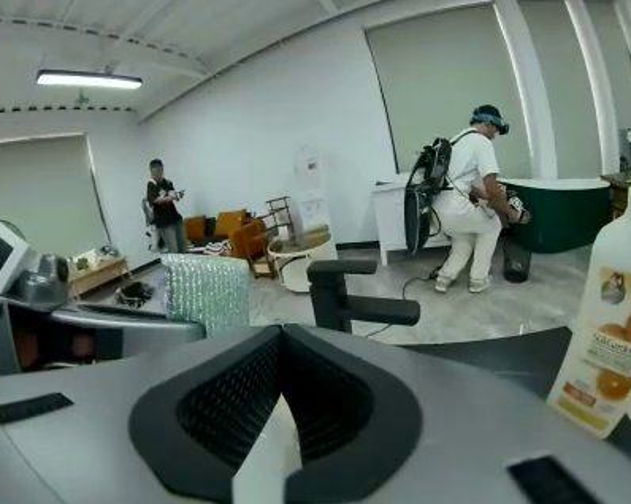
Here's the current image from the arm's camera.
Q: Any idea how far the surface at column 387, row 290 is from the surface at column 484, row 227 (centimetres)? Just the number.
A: 88.4
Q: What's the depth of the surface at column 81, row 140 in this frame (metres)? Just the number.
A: 2.409
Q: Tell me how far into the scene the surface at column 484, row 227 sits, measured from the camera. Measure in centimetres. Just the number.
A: 151.8
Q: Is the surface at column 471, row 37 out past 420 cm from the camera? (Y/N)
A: N
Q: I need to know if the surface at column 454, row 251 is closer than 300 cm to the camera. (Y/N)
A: Y
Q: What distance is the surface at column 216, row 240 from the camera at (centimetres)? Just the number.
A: 309.8
